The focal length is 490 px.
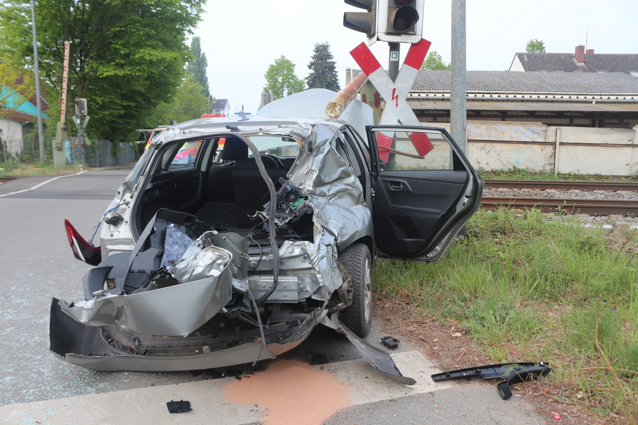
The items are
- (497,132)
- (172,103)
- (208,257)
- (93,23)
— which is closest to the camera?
(208,257)

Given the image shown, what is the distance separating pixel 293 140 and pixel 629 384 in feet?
9.82

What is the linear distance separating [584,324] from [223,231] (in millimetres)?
3184

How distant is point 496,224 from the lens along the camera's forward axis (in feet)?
22.3

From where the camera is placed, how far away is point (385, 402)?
10.8ft

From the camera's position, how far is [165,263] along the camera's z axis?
11.4 ft

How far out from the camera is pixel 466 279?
200 inches

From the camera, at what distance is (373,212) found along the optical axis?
5250 mm

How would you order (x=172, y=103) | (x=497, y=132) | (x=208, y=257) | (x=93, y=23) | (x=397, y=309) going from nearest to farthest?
1. (x=208, y=257)
2. (x=397, y=309)
3. (x=497, y=132)
4. (x=93, y=23)
5. (x=172, y=103)

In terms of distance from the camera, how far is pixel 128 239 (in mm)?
3879

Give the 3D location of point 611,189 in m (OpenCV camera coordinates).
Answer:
(7.28, -0.56, 12.23)

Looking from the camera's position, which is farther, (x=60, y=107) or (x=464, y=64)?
(x=60, y=107)

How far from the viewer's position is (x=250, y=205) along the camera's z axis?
483 cm

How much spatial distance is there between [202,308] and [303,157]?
1528 millimetres

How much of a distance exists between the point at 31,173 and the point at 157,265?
62.1 ft

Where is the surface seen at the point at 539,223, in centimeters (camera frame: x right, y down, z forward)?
(306, 16, 682)

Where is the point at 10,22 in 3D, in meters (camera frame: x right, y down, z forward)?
(-14.66, -9.03, 23.34)

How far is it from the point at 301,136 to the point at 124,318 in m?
1.87

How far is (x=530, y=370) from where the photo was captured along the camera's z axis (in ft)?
11.5

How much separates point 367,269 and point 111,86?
25878mm

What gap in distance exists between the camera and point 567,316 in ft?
13.9

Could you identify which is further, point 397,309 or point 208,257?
point 397,309
